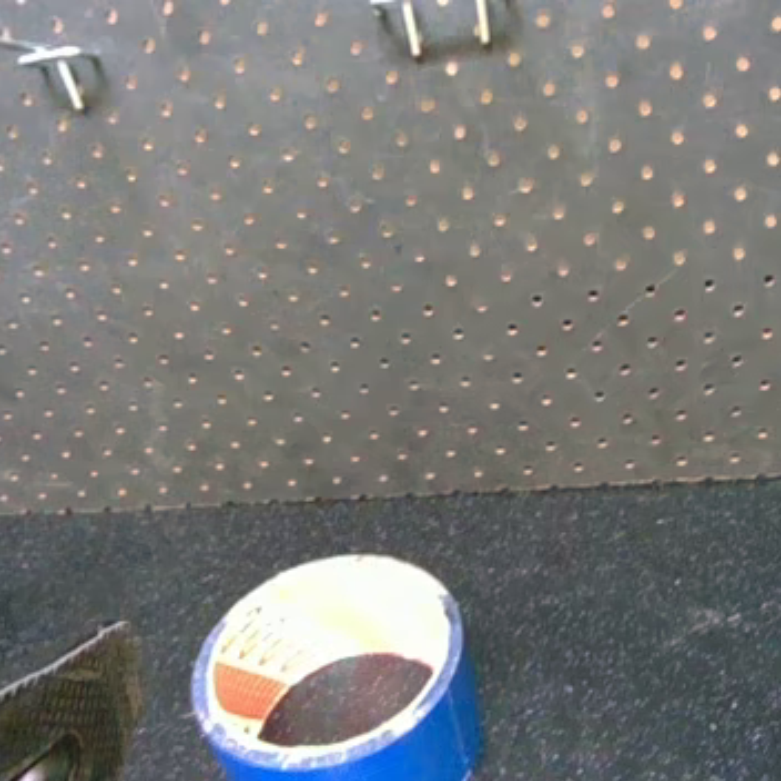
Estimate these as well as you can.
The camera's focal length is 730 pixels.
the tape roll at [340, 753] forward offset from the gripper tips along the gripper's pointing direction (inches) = 2.4
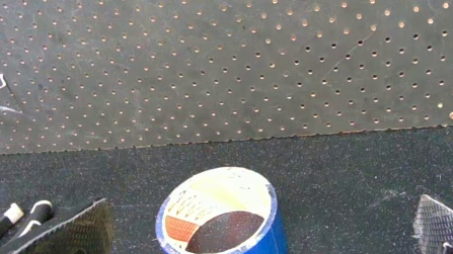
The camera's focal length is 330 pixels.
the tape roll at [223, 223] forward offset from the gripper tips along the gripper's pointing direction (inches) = 5.2
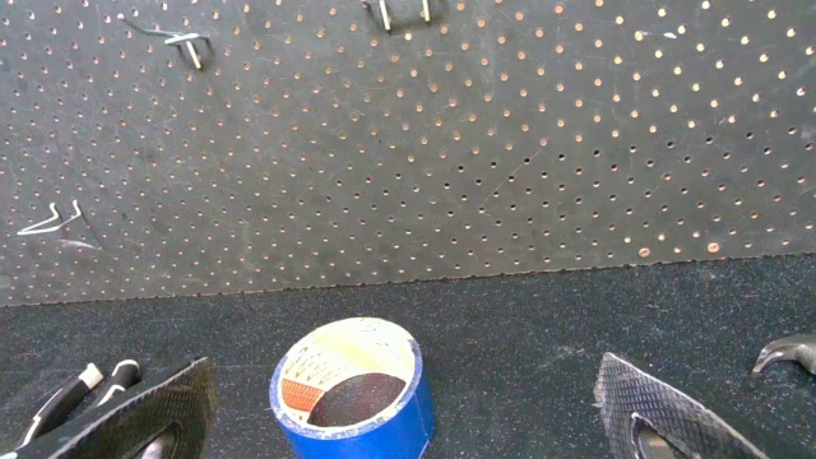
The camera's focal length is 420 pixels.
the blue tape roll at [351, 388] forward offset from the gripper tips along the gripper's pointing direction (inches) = 5.2
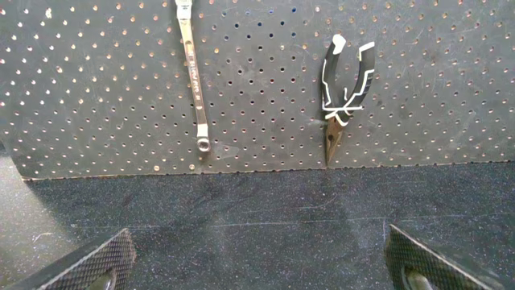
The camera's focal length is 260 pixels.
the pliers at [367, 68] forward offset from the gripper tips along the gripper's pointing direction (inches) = 8.6
